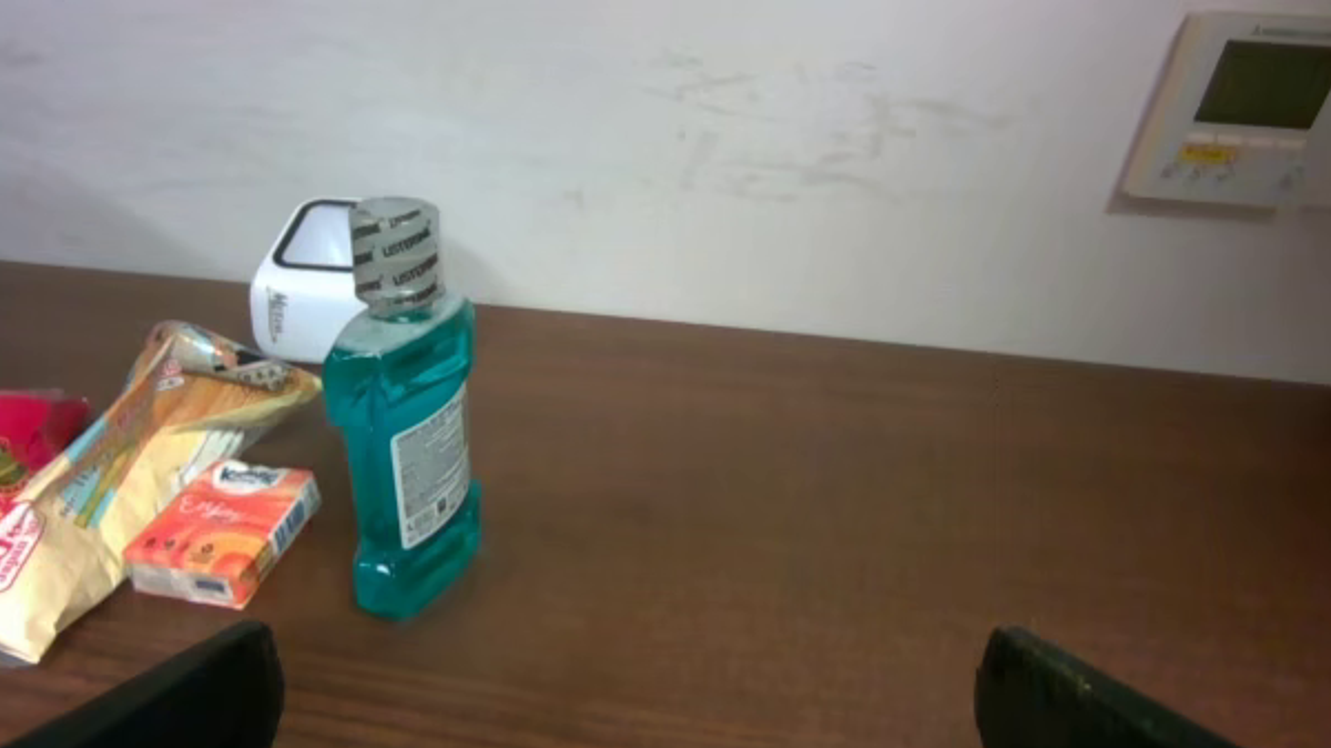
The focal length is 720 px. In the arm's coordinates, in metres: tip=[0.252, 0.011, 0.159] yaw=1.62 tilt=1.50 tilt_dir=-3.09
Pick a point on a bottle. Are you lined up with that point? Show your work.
Bottle: at (402, 351)
Where the gripper would land if lowered vertically: below the picture
Offset right in the picture ≈ -0.081 m
Offset up in the picture ≈ 0.170 m
Picture right, in the arm's axes = (cos(yaw), sin(yaw)) = (cos(1.62), sin(1.62)) = (-0.049, 0.999)
Picture up, in the arm's axes = (-sin(yaw), cos(yaw)) = (-0.999, -0.049)
Move = offset right × picture right + offset up × picture up = -0.081 × (-0.049, 0.999) + 0.170 × (-0.999, -0.049) = (-0.166, -0.089) m
Target = tip + move = (0.252, 0.011) + (-0.166, -0.089) = (0.086, -0.078) m
Length of the move = √((-0.166)² + (-0.089)²) = 0.188 m
Lined up (within 0.02 m)? 0.188 ≥ 0.02, so no
